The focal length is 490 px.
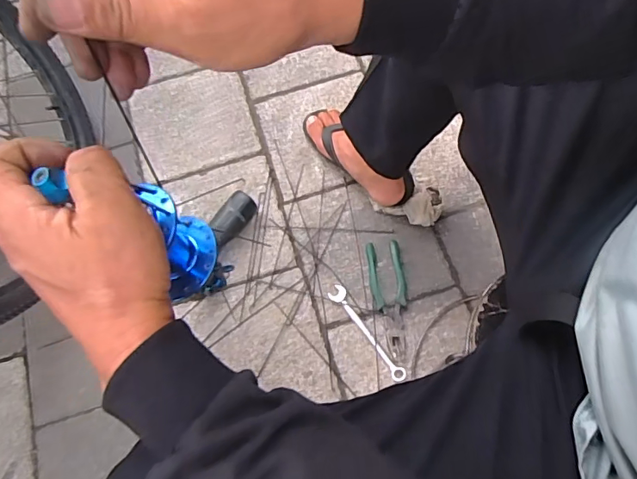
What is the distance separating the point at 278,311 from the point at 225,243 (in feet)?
0.51

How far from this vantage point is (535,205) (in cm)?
45.1

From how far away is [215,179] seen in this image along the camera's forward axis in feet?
3.17

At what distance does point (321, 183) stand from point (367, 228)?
129 millimetres

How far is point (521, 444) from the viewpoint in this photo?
1.110 ft

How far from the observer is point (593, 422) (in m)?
0.32

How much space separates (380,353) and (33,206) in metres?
0.65

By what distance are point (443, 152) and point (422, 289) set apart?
27.9 centimetres

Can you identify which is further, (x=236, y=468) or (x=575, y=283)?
(x=575, y=283)

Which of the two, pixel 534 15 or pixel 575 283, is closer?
pixel 534 15

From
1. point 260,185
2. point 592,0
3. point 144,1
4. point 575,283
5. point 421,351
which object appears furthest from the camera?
point 260,185

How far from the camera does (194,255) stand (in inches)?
14.54

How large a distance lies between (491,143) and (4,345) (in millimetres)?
851

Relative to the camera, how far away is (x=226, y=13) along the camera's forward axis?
9.09 inches

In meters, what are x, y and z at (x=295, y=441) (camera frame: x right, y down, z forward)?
(-0.012, 0.104, 0.251)

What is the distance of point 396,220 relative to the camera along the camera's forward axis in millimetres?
901

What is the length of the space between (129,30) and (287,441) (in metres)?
0.21

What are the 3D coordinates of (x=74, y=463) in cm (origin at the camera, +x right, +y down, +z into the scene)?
(-38.7, 35.6, 77.8)

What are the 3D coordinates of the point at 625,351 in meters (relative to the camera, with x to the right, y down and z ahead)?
(0.182, 0.067, 0.291)

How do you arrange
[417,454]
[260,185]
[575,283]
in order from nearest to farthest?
[417,454] < [575,283] < [260,185]

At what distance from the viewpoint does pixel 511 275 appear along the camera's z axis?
0.46m

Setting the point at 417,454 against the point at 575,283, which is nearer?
the point at 417,454

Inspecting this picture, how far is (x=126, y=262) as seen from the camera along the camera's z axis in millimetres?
254
